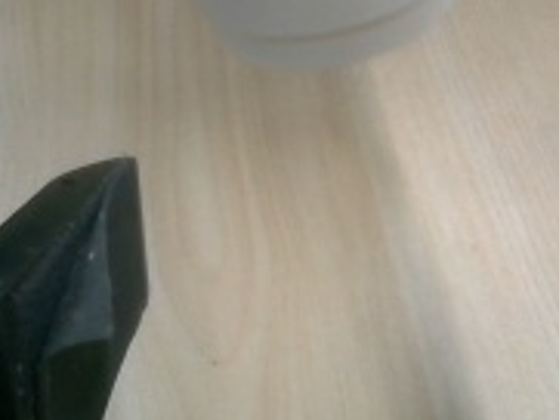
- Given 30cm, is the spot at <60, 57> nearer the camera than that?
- Yep
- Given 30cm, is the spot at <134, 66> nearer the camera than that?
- Yep
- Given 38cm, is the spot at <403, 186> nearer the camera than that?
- Yep
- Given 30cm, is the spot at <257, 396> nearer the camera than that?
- Yep
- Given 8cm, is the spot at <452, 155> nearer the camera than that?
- Nope
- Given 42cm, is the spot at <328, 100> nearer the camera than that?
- Yep
